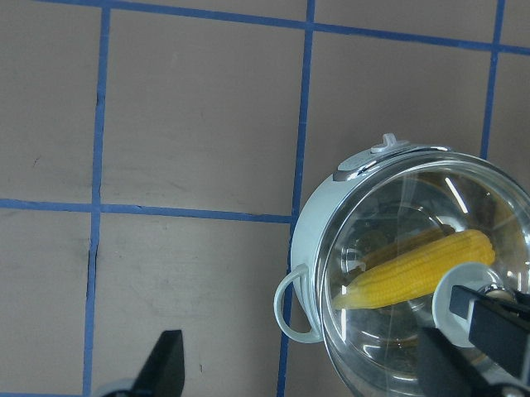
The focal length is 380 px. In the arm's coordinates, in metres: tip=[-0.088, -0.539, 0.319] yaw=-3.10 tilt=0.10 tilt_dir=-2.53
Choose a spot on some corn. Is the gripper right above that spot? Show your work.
Corn: pixel (411, 276)
Where the gripper would land: (255, 233)
Offset right in the image ~ 0.156 m
Offset up in the image ~ -0.037 m
Image right, in the arm's axes = (cos(yaw), sin(yaw)) = (cos(-3.10), sin(-3.10)) = (-0.999, -0.042)
Image up, in the arm's axes = (-sin(yaw), cos(yaw)) = (0.042, -0.999)
Move = offset right * image right + offset up * image up = 0.156 * (-0.999, -0.042) + (-0.037) * (0.042, -0.999) = (-0.157, 0.030) m
New position = tip + move = (-0.088, -0.539) + (-0.157, 0.030) = (-0.245, -0.509) m
Length of the move = sqrt((-0.157)**2 + 0.030**2) = 0.160 m
Lined up (within 0.02 m)? 0.160 >= 0.02, so no
